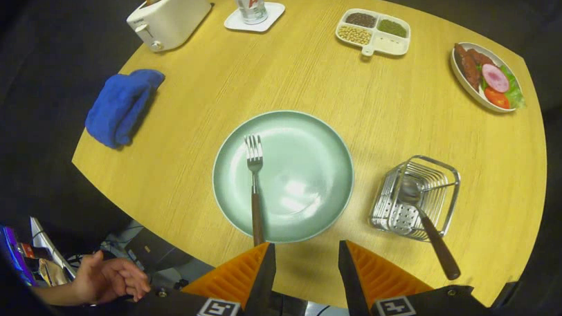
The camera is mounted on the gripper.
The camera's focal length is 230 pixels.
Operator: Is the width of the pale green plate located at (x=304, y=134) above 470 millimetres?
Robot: no
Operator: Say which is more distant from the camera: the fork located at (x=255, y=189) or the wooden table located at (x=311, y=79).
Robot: the wooden table
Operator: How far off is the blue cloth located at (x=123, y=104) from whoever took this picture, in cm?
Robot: about 30.5 centimetres
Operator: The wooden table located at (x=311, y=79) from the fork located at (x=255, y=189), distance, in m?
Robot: about 0.241 metres
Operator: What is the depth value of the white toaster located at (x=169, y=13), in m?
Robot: about 0.338 metres
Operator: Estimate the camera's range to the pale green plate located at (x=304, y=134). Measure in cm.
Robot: about 34.4 centimetres
